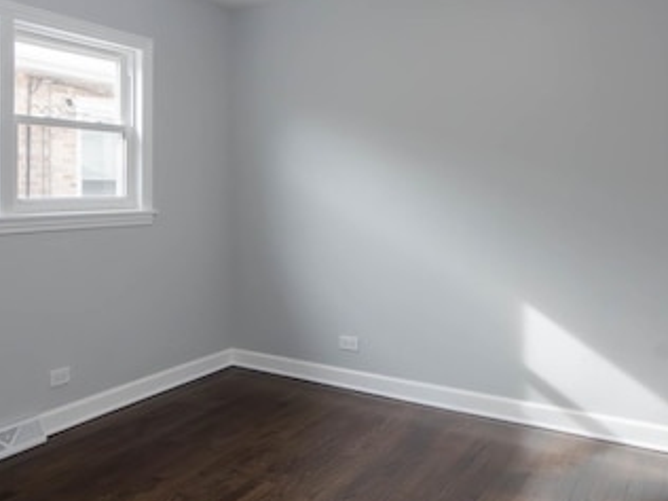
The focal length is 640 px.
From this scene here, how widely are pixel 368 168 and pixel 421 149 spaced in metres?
0.37

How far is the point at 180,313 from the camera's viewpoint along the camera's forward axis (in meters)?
4.27

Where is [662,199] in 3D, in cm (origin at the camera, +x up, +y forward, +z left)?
(26, 342, -161)

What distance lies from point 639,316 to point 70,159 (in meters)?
3.17

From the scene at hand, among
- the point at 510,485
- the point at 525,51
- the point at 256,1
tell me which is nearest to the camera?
the point at 510,485

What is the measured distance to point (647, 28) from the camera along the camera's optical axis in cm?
337

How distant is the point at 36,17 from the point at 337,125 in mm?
1962

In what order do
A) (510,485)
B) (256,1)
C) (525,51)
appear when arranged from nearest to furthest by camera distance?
(510,485), (525,51), (256,1)

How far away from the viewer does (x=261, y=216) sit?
15.1ft

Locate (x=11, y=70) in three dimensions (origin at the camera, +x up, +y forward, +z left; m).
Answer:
(0.91, 3.04, 1.64)

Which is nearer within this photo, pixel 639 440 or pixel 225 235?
pixel 639 440

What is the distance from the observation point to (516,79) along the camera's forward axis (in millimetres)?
3692

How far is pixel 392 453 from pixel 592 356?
121 centimetres

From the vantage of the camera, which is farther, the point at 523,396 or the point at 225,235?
the point at 225,235

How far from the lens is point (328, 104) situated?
4.27 metres

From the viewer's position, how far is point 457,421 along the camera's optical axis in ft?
12.5

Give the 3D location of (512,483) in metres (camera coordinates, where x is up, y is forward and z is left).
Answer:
(-1.03, 3.07, -0.78)

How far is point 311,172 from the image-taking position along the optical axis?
4362 mm

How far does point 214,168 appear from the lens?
4.54 m

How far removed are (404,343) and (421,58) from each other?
1762mm

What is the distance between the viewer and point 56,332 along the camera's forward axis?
335 centimetres

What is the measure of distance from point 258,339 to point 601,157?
253cm

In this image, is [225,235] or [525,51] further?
[225,235]
